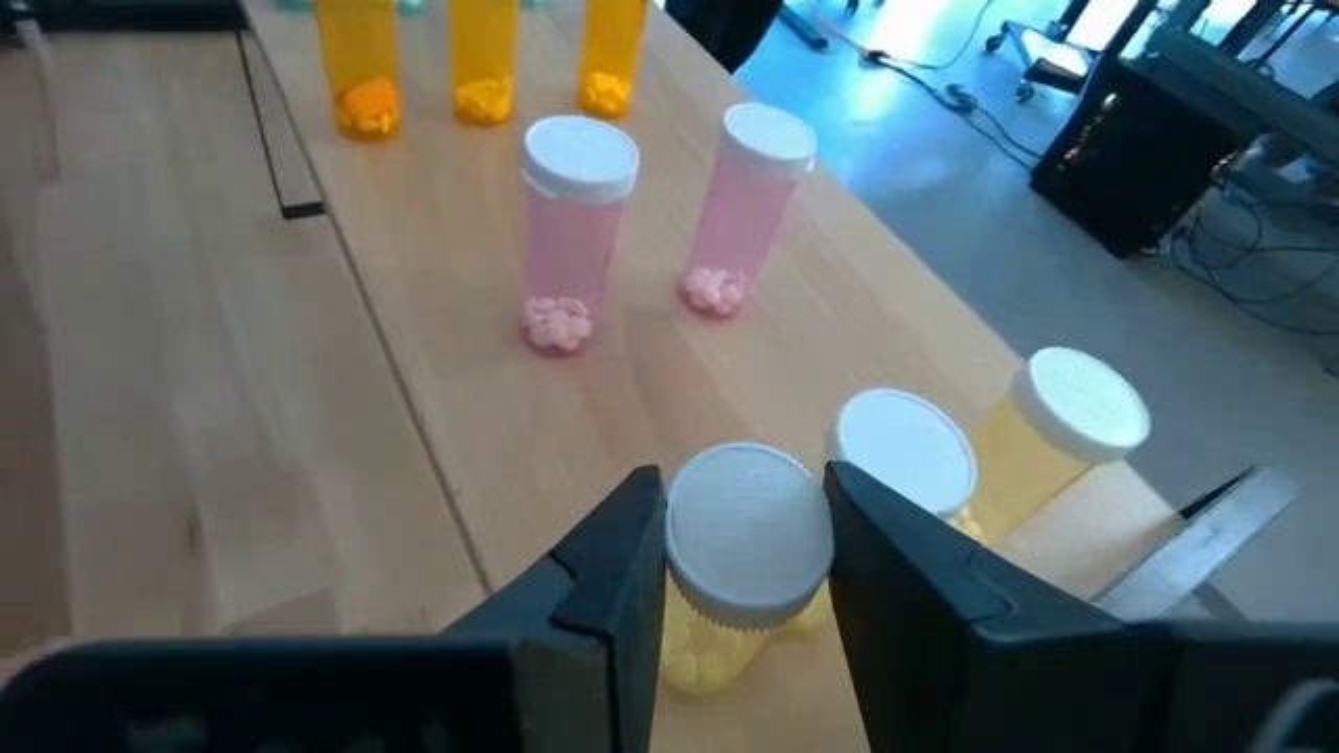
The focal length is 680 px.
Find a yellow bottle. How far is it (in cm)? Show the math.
Location: (360, 59)
Edge pixels: (327, 72), (396, 67)
Size in pixels = √((396 − 327)² + (72 − 67)²) = 69 px
Real size ≈ 2.2 cm
Distance = focal length × real size ÷ size in pixels = 680 × 2.2 ÷ 69 = 21.7 cm
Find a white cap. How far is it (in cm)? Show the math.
Location: (745, 515)
Edge pixels: (749, 444), (749, 628)
Size in pixels = 628 − 444 = 184 px
Real size ≈ 2.6 cm
Distance = focal length × real size ÷ size in pixels = 680 × 2.6 ÷ 184 = 9.6 cm
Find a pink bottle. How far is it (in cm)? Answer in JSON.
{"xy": [578, 170], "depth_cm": 14.9}
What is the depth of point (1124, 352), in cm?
198.8
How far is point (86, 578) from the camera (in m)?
0.259
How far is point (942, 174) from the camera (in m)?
2.432
